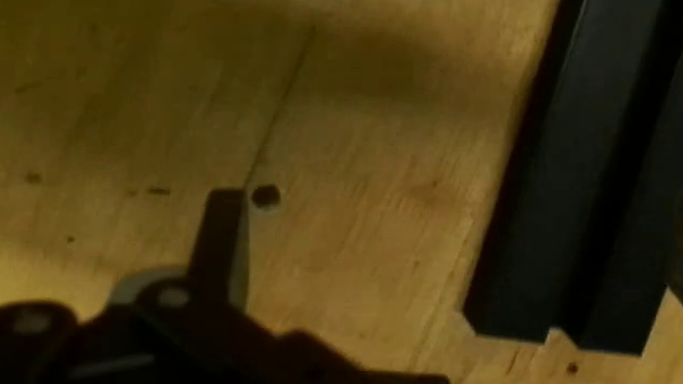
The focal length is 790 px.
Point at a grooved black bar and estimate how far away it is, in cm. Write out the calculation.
Location: (586, 88)
Edges: (535, 80), (630, 110)
Apparent size = √((630 − 535)² + (110 − 80)²) = 100 px
Physical size ≈ 3.2 cm
Distance from the camera = focal length × physical size / apparent size = 790 × 3.2 / 100 = 25.3 cm
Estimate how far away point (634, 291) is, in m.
0.27
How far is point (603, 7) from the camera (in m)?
0.25
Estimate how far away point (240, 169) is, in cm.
24.9
